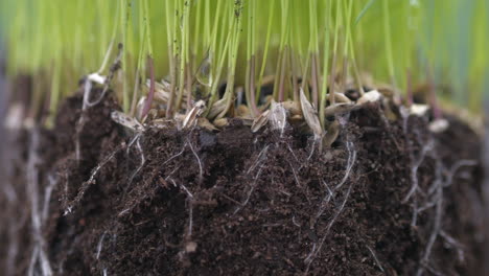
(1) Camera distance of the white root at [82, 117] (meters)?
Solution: roughly 0.136 m
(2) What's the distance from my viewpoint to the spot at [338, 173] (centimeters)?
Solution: roughly 12.1 cm
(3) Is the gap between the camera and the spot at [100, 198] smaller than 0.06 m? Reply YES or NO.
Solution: NO
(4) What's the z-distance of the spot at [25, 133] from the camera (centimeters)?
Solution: roughly 17.0 cm
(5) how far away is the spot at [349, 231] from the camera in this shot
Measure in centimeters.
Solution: roughly 12.1 cm
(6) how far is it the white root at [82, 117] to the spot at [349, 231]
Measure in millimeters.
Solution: roughly 56 mm
